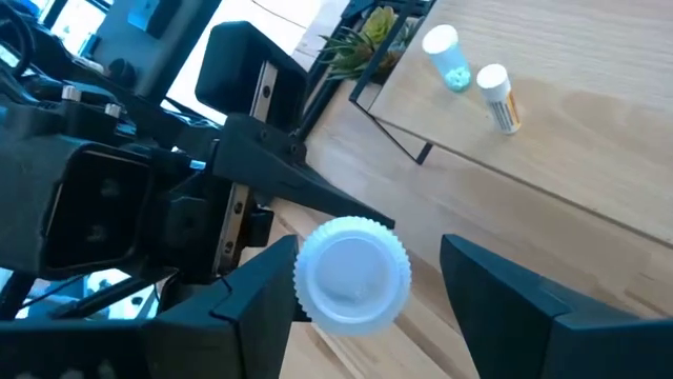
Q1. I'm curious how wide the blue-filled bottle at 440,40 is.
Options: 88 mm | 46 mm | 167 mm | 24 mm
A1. 24 mm

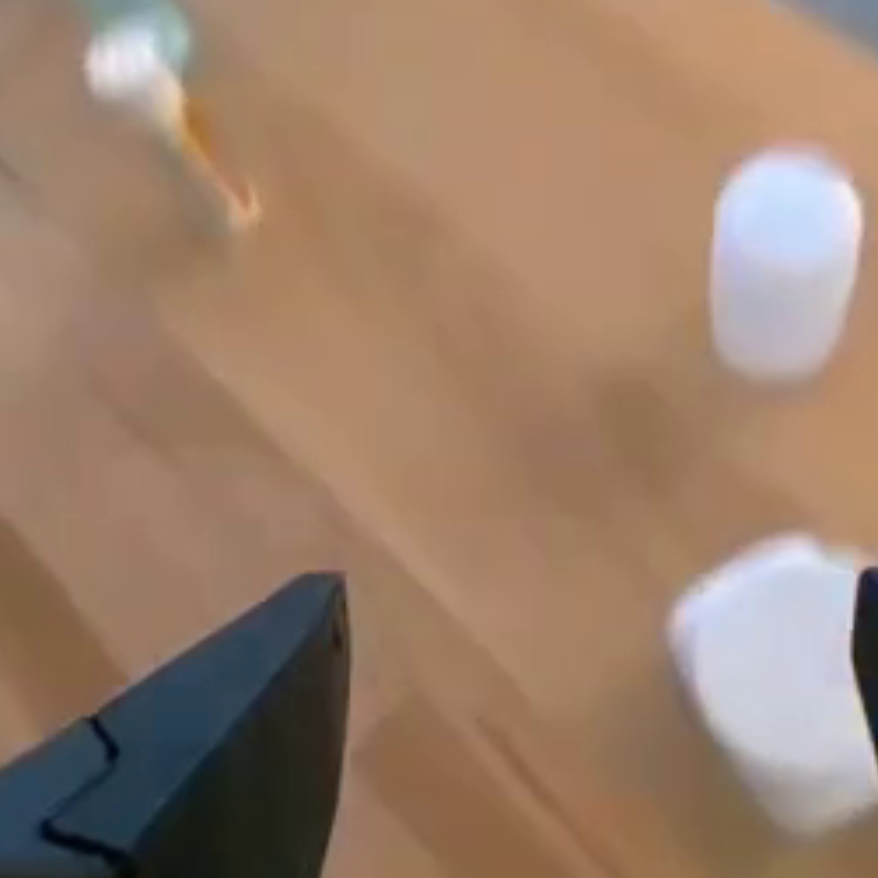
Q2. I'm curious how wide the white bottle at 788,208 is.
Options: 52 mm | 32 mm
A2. 32 mm

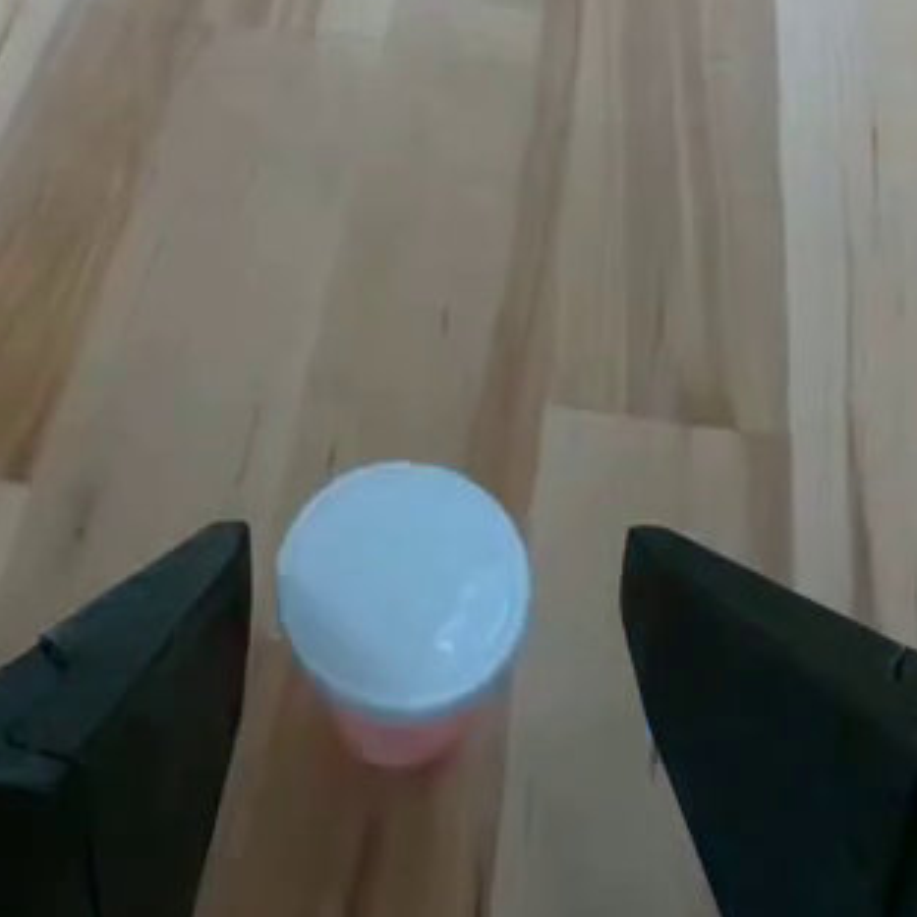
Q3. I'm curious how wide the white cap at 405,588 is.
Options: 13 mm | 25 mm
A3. 25 mm

